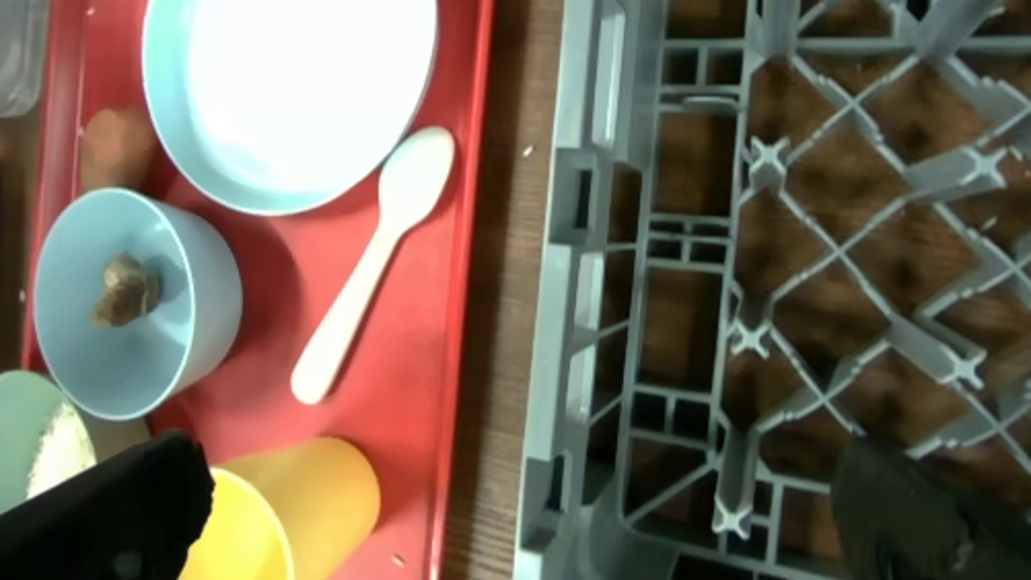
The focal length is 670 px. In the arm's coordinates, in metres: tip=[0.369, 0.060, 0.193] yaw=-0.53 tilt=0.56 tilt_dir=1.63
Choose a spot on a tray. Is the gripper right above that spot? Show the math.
Tray: at (424, 288)
Going straight down, the gripper lands at: (673, 316)
Error right in the image ≈ -0.119 m
Error up in the image ≈ 0.008 m
Image right, in the arm's axes = (cos(yaw), sin(yaw)) = (cos(-0.53), sin(-0.53)) = (0.863, -0.506)
Image up, in the arm's axes = (-sin(yaw), cos(yaw)) = (0.506, 0.863)
Move = error right · image right + error up · image up = -0.119 · (0.863, -0.506) + 0.008 · (0.506, 0.863) = (-0.099, 0.067) m
New position = tip + move = (0.369, 0.060) + (-0.099, 0.067) = (0.270, 0.127) m
Length of the move = √((-0.099)² + 0.067²) = 0.120 m
Lined up (within 0.02 m)? 0.120 ≥ 0.02, so no
